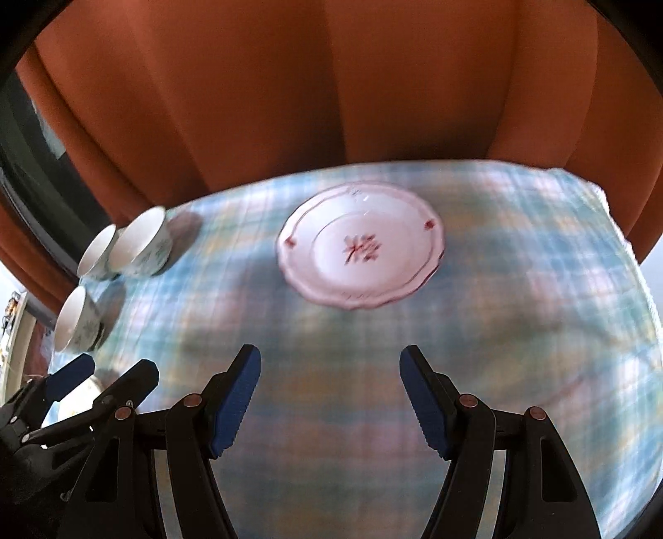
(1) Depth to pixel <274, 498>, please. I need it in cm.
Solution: 16.0
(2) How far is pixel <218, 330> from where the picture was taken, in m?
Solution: 0.266
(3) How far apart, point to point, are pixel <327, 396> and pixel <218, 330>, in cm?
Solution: 14.3
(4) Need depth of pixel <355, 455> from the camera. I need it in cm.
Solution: 17.4
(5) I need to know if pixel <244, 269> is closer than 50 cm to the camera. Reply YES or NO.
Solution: YES
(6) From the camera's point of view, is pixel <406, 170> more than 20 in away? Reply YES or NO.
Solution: NO
